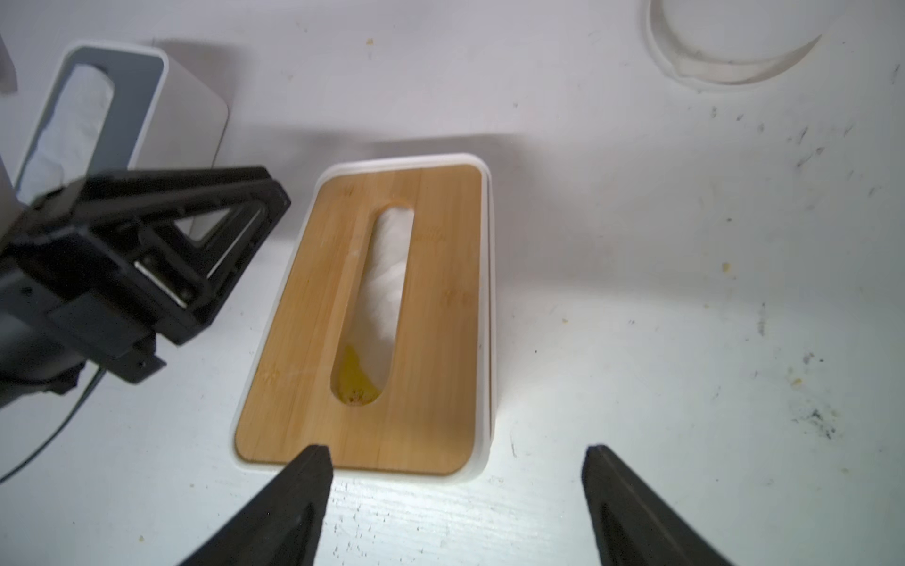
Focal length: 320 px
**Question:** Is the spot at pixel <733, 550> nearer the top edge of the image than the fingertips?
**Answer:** No.

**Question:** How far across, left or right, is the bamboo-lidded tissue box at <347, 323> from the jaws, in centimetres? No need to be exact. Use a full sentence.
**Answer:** To be in line with the bamboo-lidded tissue box at <347, 323>, the fingertips should slide 6 cm left.

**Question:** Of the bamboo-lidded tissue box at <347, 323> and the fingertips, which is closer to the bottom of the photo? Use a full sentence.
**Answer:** The fingertips are nearer the bottom of the photo than the bamboo-lidded tissue box at <347, 323>.

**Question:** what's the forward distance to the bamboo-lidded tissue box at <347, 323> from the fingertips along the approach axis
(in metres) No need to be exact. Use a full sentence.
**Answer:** The forward distance from the fingertips along the gripper's axis to the bamboo-lidded tissue box at <347, 323> is 0.08 m.

